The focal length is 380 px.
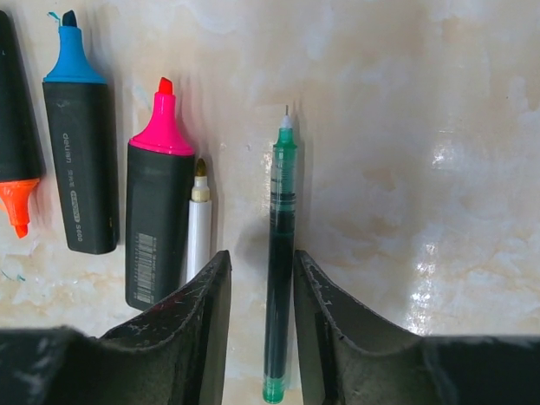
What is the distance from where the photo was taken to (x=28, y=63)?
169 millimetres

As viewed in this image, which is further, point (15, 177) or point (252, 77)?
point (15, 177)

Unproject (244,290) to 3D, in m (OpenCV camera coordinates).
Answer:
(-0.011, 0.038, 0.162)

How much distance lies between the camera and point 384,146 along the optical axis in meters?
0.134

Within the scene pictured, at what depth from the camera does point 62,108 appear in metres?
0.150

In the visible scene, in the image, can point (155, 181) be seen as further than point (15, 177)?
No

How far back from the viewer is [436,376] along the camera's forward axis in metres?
0.033

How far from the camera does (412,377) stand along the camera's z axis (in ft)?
0.126

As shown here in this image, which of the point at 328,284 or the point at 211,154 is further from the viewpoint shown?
the point at 211,154

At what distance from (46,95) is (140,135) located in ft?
0.149

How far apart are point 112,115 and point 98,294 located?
8.9 centimetres

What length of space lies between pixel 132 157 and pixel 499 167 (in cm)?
13.3

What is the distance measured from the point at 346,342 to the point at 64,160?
0.471 ft

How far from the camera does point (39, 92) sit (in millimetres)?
171

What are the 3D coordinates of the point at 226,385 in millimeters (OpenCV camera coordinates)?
(-21, 87, 177)

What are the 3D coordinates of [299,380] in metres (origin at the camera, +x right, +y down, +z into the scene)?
(0.013, 0.078, 0.164)

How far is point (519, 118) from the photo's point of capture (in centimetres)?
12.0

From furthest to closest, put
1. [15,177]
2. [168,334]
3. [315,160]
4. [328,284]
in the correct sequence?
[15,177] > [315,160] > [328,284] > [168,334]

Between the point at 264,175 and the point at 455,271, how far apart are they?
0.262 ft

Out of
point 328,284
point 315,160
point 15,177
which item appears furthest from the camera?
point 15,177

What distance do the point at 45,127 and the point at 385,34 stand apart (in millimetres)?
153

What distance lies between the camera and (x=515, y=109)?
0.120m

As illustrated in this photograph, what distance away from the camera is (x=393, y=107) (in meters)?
0.130
